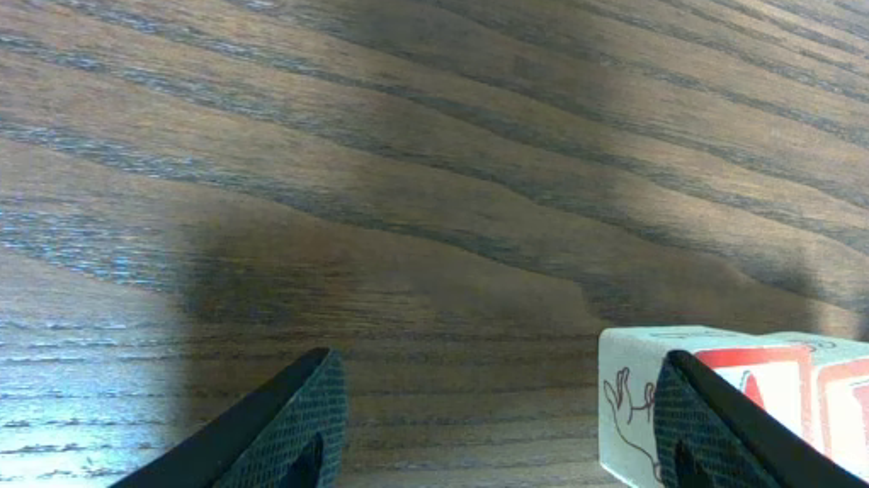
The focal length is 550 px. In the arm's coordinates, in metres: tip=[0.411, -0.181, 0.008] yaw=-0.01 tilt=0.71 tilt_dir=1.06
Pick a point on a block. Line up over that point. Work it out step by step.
Block: pixel (761, 366)
Spot straight below the gripper: (457, 361)
Gap right in the image: about 0.047 m
Gap up in the image: about 0.001 m
Image right, in the arm's axes = (cos(yaw), sin(yaw)) = (cos(-0.01), sin(-0.01)) = (1.000, -0.010)
Image up, in the arm's axes = (-sin(yaw), cos(yaw)) = (0.010, 1.000)
Move = gap right * image right + gap up * image up = 0.047 * (1.000, -0.010) + 0.001 * (0.010, 1.000) = (0.047, 0.001) m
Goal = tip + move = (0.411, -0.181) + (0.047, 0.001) = (0.458, -0.180) m
Distance to move = sqrt(0.047^2 + 0.001^2) = 0.047 m
Lined up already (within 0.02 m)? 0.047 >= 0.02, so no
